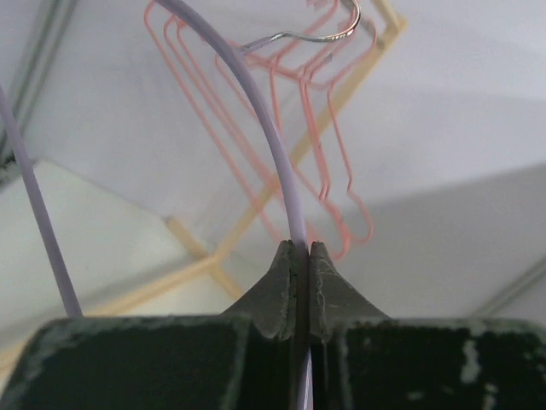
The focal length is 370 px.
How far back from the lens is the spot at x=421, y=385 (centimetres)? The camera is 3.0 cm from the spot at x=421, y=385.
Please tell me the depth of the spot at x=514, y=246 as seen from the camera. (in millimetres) Maybe 886 mm.
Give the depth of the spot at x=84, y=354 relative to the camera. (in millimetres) I'd say 34 mm.
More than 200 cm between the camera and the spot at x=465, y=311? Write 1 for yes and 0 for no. 0
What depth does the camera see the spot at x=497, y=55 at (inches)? I'd estimate 25.1 in.
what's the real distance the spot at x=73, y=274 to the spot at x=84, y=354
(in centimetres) Straight line: 65.9 cm.
